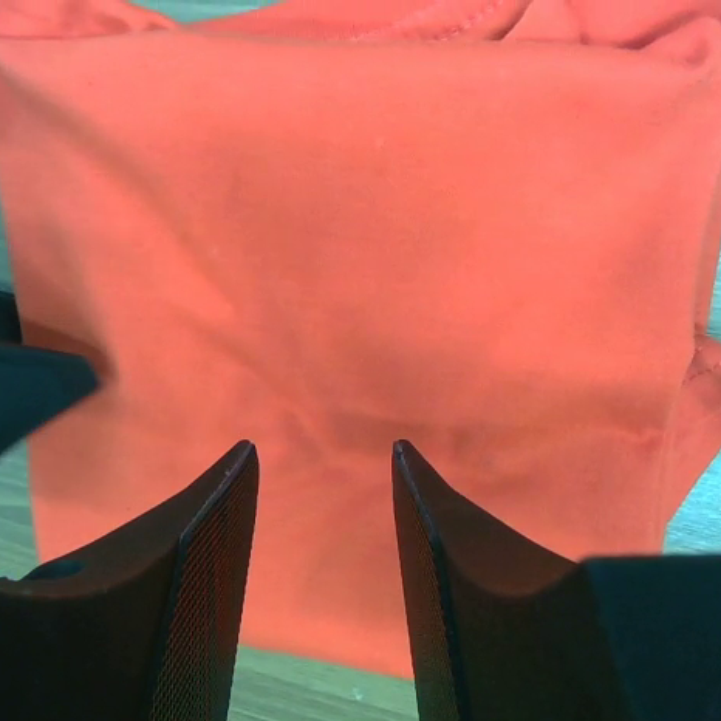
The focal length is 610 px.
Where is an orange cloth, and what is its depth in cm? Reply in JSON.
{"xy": [327, 235], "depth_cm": 16.4}
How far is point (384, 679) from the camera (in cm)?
23.0
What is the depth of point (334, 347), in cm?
17.6
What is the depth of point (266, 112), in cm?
15.4
